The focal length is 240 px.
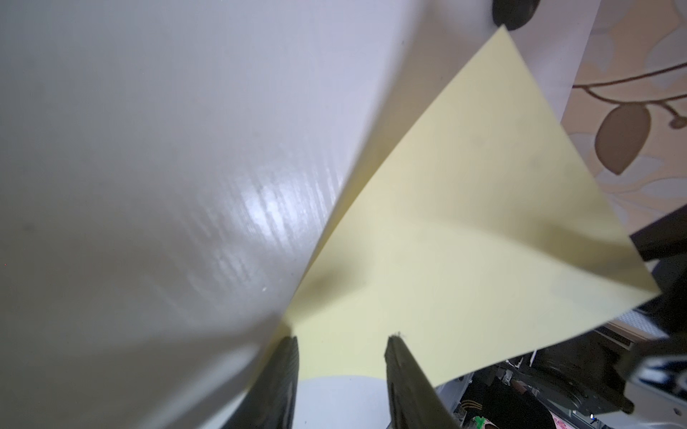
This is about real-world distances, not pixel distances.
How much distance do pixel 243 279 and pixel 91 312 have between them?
1.24 inches

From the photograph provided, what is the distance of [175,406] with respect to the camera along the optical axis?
0.071m

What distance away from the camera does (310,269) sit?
0.295 ft

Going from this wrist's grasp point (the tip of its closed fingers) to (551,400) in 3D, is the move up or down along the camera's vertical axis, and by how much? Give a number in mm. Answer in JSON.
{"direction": "down", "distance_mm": 152}

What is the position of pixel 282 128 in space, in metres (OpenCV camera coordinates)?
(-0.015, -0.021, 0.061)

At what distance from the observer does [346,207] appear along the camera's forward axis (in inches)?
3.60

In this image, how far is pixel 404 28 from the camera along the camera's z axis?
7.8cm

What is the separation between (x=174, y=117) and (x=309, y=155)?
0.109ft

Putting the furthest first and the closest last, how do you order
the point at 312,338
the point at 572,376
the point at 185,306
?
1. the point at 572,376
2. the point at 312,338
3. the point at 185,306

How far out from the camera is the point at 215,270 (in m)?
0.065

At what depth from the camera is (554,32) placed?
0.192 meters

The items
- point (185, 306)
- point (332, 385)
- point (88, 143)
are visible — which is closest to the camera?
point (88, 143)

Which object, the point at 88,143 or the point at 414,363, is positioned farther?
the point at 414,363

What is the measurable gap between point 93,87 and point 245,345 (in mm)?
75

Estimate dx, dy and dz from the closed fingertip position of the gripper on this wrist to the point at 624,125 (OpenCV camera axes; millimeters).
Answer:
(454, -183, 289)

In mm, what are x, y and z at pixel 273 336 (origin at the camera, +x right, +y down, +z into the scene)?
(-26, 43, 89)

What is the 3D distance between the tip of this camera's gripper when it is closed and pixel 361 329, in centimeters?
2.8

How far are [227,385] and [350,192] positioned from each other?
76 mm

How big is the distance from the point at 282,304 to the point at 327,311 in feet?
0.078

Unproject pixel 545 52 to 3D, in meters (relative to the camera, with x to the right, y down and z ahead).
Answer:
(0.161, -0.121, 0.190)

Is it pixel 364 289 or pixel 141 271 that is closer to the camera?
pixel 141 271

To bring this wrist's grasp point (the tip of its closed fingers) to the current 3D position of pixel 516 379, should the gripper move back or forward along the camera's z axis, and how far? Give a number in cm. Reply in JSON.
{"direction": "forward", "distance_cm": 21.0}

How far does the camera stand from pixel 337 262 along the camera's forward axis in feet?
0.321

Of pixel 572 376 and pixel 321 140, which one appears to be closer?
pixel 321 140

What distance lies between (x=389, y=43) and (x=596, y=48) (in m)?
0.511

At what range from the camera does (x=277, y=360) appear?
3.10 inches

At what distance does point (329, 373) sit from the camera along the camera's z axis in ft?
0.399
